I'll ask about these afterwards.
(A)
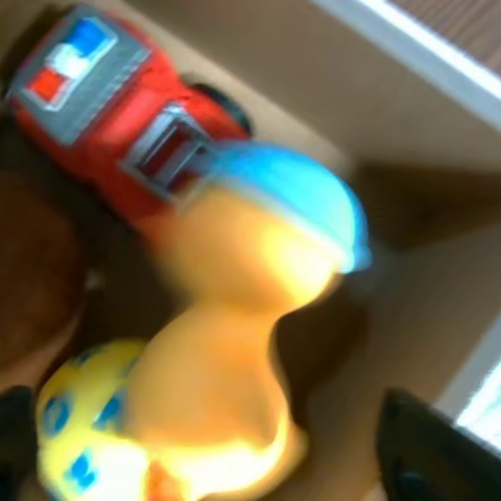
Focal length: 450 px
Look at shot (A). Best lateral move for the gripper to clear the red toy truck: right.
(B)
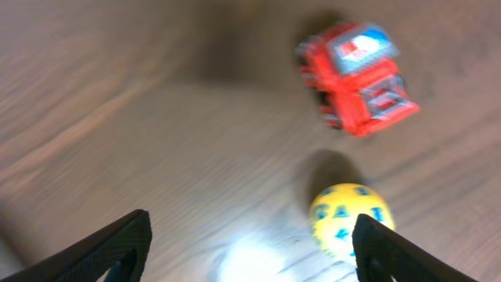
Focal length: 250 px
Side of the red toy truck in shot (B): right.
